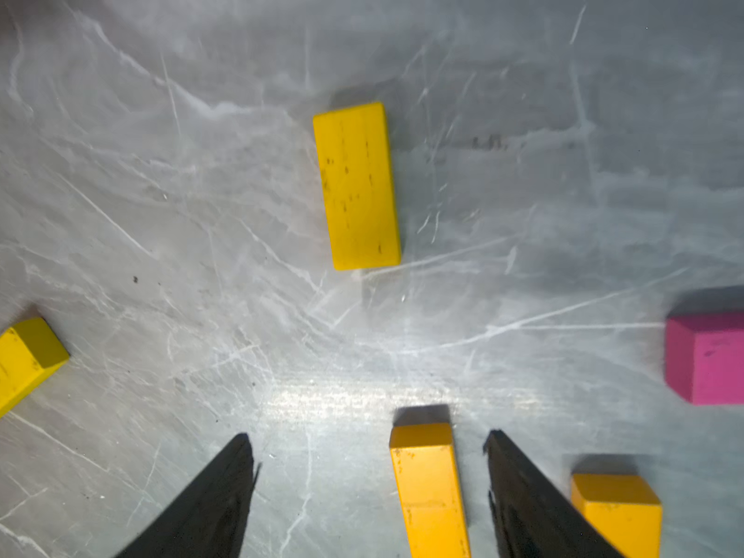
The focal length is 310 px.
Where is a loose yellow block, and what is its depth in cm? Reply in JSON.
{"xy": [359, 187], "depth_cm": 12.7}
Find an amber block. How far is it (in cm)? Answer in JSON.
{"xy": [428, 482], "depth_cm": 14.7}
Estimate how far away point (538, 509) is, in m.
0.067
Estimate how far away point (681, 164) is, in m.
0.117
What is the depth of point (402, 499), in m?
0.151
